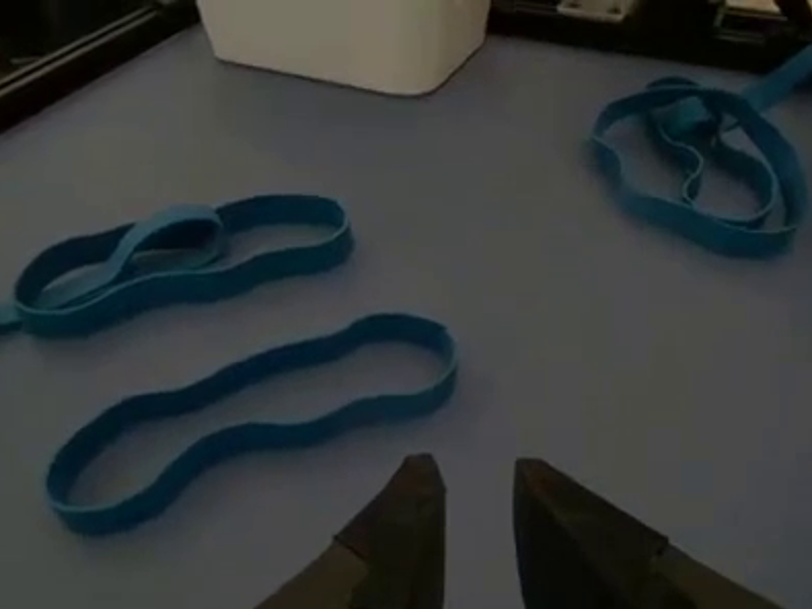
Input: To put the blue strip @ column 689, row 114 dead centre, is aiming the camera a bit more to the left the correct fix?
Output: No.
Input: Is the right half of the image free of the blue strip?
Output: No.
